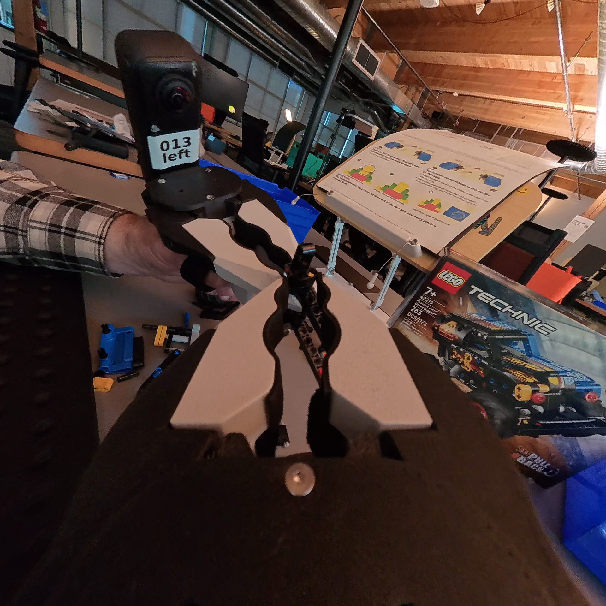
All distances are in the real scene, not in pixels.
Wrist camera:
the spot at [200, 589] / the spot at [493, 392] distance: 14.7 inches
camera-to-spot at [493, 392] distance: 12.2 inches
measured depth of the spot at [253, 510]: 1.8 inches
